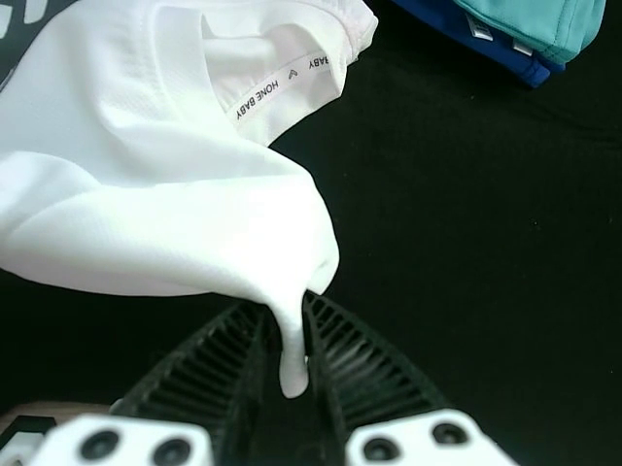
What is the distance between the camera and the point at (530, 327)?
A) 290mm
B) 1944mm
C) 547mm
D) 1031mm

A)

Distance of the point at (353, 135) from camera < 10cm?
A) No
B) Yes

A)

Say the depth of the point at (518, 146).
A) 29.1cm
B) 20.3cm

A)

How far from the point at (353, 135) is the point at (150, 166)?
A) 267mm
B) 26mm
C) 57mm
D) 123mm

D)

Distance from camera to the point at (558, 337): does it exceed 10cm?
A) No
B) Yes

B)

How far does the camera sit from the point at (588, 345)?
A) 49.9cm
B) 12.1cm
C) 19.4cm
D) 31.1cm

D)

